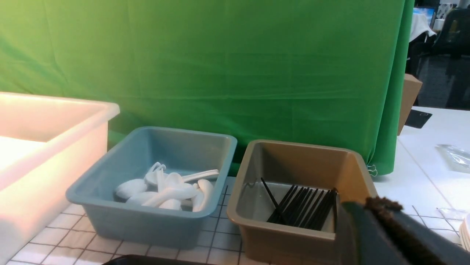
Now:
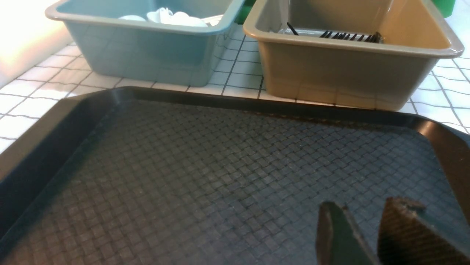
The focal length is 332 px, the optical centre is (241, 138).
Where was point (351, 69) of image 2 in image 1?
[311, 247]
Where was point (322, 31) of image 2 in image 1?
[290, 185]
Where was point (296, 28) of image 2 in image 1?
[268, 182]
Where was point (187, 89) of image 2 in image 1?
[177, 254]
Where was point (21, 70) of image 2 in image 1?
[34, 232]
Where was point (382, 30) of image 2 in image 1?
[338, 186]
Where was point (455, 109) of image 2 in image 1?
out of view
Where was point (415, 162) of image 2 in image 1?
out of view
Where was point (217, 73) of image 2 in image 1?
[204, 233]
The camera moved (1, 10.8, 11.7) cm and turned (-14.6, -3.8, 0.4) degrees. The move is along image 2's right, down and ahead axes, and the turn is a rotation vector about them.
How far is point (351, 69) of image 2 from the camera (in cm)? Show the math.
Same point in image 1: (311, 247)
Lens distortion: small
With the camera's turn undone = (311, 247) rotated by (14.6, 3.8, -0.4) degrees = (331, 159)
Disparity in y = 159 - 69 = 90 px
Pixels from centre = 159 - 138 = 21 px
Depth = (focal length * move down - pixels from centre * move ahead) / disparity = (332 * 10.8 - 21 * 11.7) / 90 = (3585.6 - 245.7) / 90 = 3339.9 / 90 = 37.1 cm
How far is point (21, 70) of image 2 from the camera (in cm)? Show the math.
Same point in image 1: (34, 232)
Lens distortion: small
With the camera's turn undone = (34, 232) rotated by (14.6, 3.8, -0.4) degrees = (71, 144)
Disparity in y = 144 - 70 = 74 px
Pixels from centre = 144 - 138 = 6 px
Depth = (focal length * move down - pixels from centre * move ahead) / disparity = (332 * 10.8 - 6 * 11.7) / 74 = (3585.6 - 70.2) / 74 = 3515.4 / 74 = 47.5 cm
